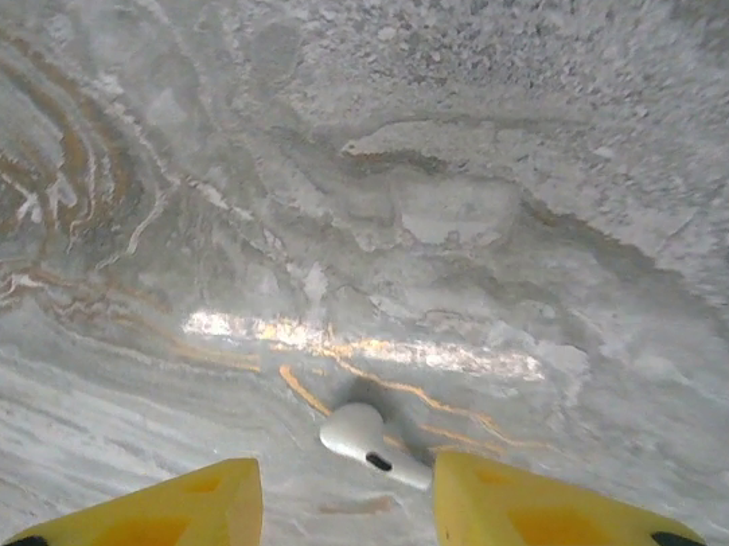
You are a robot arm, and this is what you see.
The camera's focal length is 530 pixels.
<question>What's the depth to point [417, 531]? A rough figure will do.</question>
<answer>15 centimetres</answer>
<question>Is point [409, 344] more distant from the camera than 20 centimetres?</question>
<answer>no</answer>
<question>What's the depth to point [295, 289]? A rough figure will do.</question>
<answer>13 centimetres</answer>
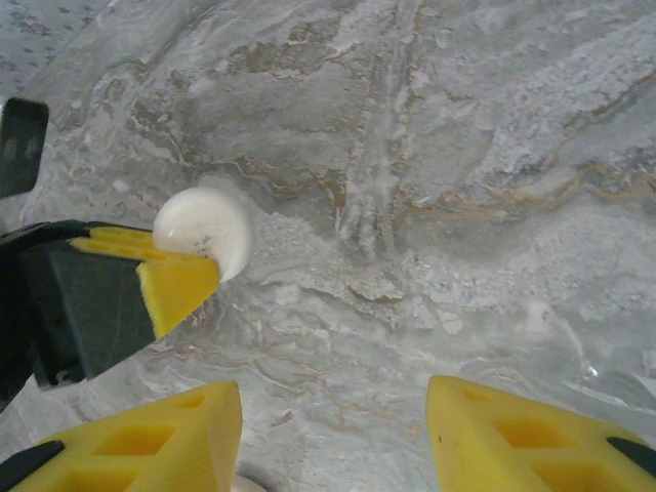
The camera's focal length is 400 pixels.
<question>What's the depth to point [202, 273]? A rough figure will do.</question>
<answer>18 centimetres</answer>
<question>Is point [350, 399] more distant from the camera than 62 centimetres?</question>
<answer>no</answer>
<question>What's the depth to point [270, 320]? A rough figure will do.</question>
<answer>31 centimetres</answer>
